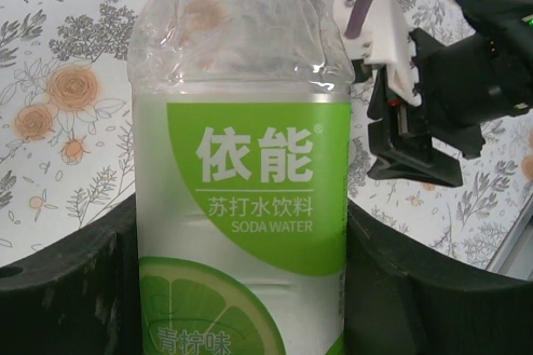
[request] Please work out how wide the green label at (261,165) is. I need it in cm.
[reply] Approximately 3.7cm.
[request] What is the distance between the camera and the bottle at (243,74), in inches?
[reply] Approximately 3.7in.
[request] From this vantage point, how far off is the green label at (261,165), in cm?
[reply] Approximately 9.3cm.
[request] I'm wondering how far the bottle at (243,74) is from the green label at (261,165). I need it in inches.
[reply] Approximately 0.8in.
